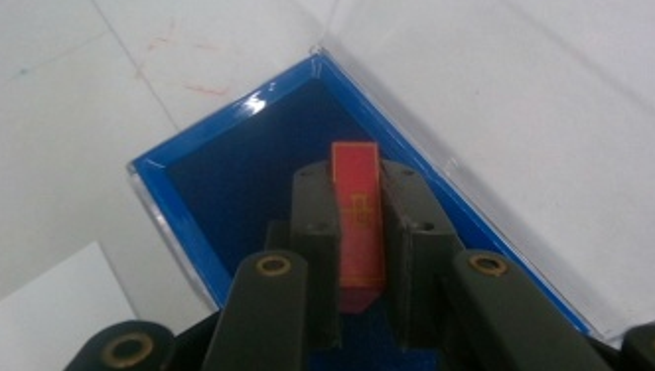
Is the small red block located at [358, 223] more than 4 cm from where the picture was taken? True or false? True
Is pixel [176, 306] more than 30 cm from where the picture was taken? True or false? False
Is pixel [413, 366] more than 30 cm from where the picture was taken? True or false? False
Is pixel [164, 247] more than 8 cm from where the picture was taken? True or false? True
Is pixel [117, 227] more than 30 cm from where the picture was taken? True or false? False
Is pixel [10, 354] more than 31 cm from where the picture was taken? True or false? False
